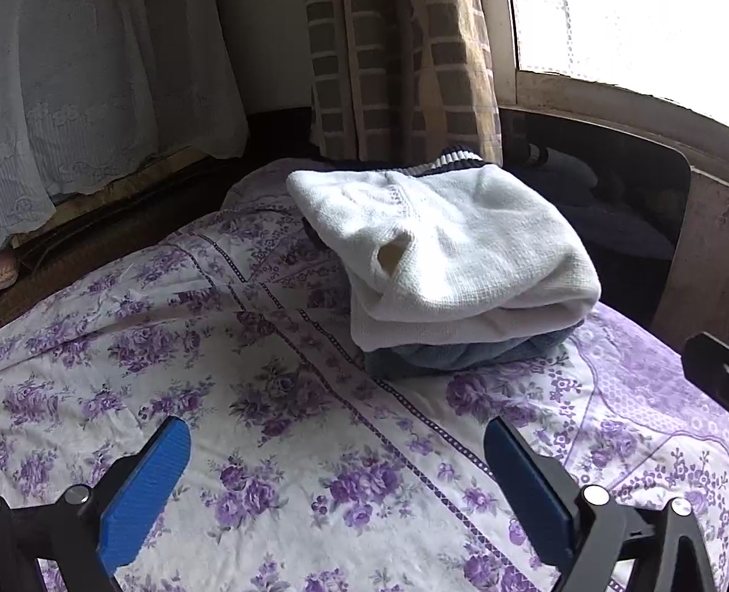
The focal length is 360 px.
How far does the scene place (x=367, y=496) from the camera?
18.7 centimetres

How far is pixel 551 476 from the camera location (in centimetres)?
7.1

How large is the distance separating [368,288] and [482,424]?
11.9cm

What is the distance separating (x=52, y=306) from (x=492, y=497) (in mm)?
521

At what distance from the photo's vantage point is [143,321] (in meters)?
0.319

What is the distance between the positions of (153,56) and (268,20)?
0.806ft

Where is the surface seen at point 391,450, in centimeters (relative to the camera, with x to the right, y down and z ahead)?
(1.9, 9.9, 21.2)

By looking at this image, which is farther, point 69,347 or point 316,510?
point 69,347

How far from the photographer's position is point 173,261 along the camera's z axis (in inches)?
15.10

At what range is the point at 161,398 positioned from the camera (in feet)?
0.836

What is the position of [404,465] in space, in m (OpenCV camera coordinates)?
(0.027, 0.105, 0.202)

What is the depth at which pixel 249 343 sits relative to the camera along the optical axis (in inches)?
12.13

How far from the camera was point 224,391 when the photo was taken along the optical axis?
262 mm

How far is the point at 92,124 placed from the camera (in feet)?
1.429

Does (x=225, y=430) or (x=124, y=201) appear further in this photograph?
(x=124, y=201)

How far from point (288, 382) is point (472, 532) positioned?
0.583ft

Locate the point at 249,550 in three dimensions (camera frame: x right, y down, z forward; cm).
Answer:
(-6.4, 14.7, 15.8)

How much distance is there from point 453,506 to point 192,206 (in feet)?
2.253

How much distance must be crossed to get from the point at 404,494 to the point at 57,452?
0.948 feet

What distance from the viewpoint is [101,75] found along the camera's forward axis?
41.4 centimetres

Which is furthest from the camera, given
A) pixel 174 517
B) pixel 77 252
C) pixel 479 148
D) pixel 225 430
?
pixel 77 252

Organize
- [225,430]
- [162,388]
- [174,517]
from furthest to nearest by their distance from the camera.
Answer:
[162,388]
[225,430]
[174,517]
